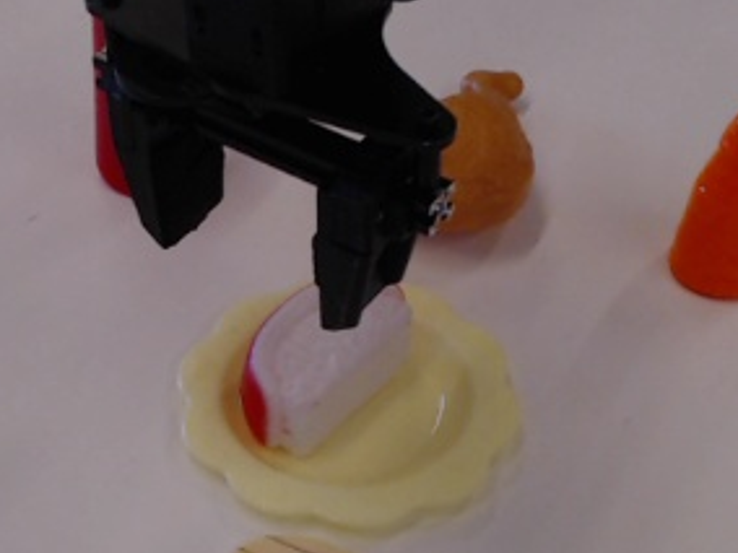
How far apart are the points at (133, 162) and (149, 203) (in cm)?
1.4
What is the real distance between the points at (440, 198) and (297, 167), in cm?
3.7
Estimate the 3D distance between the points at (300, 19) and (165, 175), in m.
0.07
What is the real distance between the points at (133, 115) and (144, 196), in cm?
2.7
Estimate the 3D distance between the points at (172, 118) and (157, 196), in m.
0.02
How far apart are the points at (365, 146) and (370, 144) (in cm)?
0.1
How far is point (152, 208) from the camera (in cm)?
40.9
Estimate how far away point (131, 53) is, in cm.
38.6
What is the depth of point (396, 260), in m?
0.40
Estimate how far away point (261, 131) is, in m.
0.38
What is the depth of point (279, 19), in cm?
33.8
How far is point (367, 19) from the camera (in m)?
0.37
